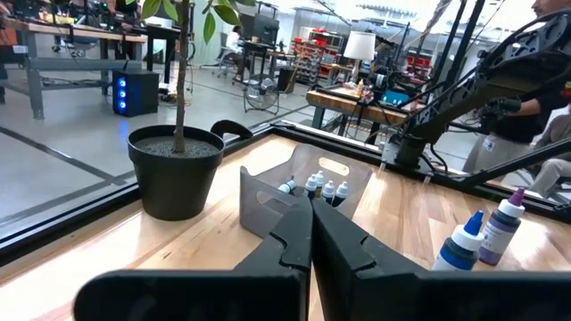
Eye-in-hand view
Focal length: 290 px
Prompt: Mirror this picture across its horizontal midline: is the blue-capped bottle @ [457, 259] now right or left of centre?
Response: right

Prompt: Seen from the camera, to align the gripper with the purple-capped bottle @ [504, 222], should I move the gripper right or left?
Response: right

